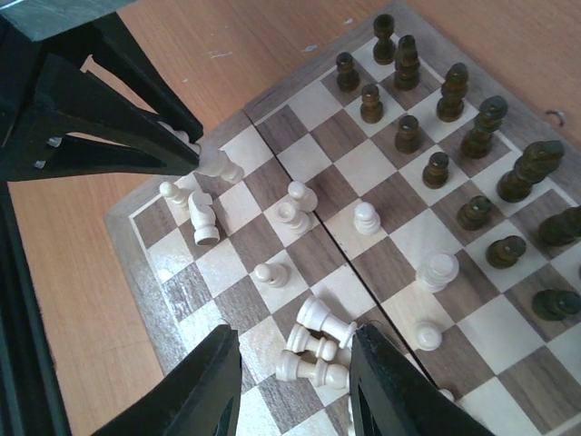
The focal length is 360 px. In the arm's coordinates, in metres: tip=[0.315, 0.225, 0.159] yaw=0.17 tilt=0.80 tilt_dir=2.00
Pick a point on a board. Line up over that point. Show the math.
Board: at (509, 365)
Going straight down, the gripper lands at: (346, 339)
Gap right in the image ≈ 0.082 m
Gap up in the image ≈ -0.012 m
Image right, in the arm's axes = (cos(yaw), sin(yaw)) = (cos(0.17), sin(0.17)) = (0.986, 0.169)
Image up, in the arm's axes = (-sin(yaw), cos(yaw)) = (-0.169, 0.986)
Move = gap right × image right + gap up × image up = 0.082 × (0.986, 0.169) + (-0.012) × (-0.169, 0.986) = (0.083, 0.002) m
Target = tip + move = (0.315, 0.225) + (0.083, 0.002) = (0.398, 0.227) m
Distance to move = √(0.083² + 0.002²) = 0.083 m
Lined up already (within 0.02 m)? 0.083 ≥ 0.02, so no
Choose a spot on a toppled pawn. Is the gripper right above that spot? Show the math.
Toppled pawn: at (473, 215)
Going straight down, the gripper lands at: (346, 339)
Gap right in the image ≈ 0.071 m
Gap up in the image ≈ 0.064 m
Image right, in the arm's axes = (cos(yaw), sin(yaw)) = (cos(0.17), sin(0.17)) = (0.986, 0.169)
Image up, in the arm's axes = (-sin(yaw), cos(yaw)) = (-0.169, 0.986)
Move = gap right × image right + gap up × image up = 0.071 × (0.986, 0.169) + 0.064 × (-0.169, 0.986) = (0.059, 0.075) m
Target = tip + move = (0.315, 0.225) + (0.059, 0.075) = (0.374, 0.300) m
Distance to move = √(0.059² + 0.075²) = 0.095 m
Lined up (within 0.02 m)? 0.095 ≥ 0.02, so no
